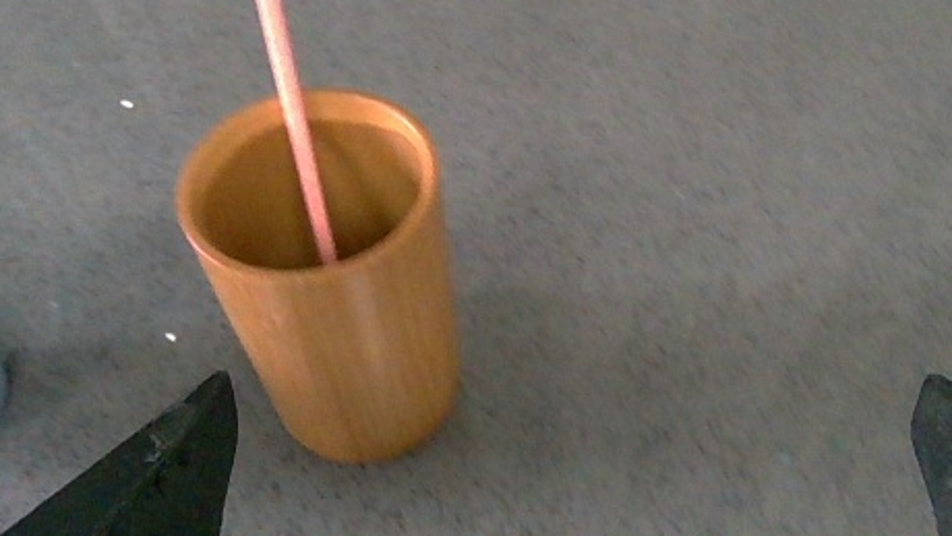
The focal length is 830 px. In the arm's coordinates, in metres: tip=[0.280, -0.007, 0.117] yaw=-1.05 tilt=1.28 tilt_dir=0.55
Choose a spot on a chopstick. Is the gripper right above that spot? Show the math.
Chopstick: at (272, 17)
Where the gripper would land: below the image
Gap right in the image ≈ -0.083 m
Gap up in the image ≈ 0.172 m
Image right, in the arm's axes = (cos(yaw), sin(yaw)) = (cos(-1.05), sin(-1.05)) = (0.498, -0.867)
Image up, in the arm's axes = (-sin(yaw), cos(yaw)) = (0.867, 0.498)
Move = gap right · image right + gap up · image up = -0.083 · (0.498, -0.867) + 0.172 · (0.867, 0.498) = (0.108, 0.158) m
Goal = tip + move = (0.280, -0.007) + (0.108, 0.158) = (0.388, 0.151) m
Distance to move = √(0.108² + 0.158²) = 0.191 m
Lined up (within 0.02 m)? 0.191 ≥ 0.02, so no
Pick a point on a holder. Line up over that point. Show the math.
Holder: at (330, 292)
Where the gripper would land: below the image
Gap right in the image ≈ -0.061 m
Gap up in the image ≈ 0.091 m
Image right, in the arm's axes = (cos(yaw), sin(yaw)) = (cos(-1.05), sin(-1.05)) = (0.498, -0.867)
Image up, in the arm's axes = (-sin(yaw), cos(yaw)) = (0.867, 0.498)
Move = gap right · image right + gap up · image up = -0.061 · (0.498, -0.867) + 0.091 · (0.867, 0.498) = (0.049, 0.098) m
Goal = tip + move = (0.280, -0.007) + (0.049, 0.098) = (0.329, 0.091) m
Distance to move = √(0.049² + 0.098²) = 0.110 m
Lined up before the move (within 0.02 m)? 0.110 ≥ 0.02, so no
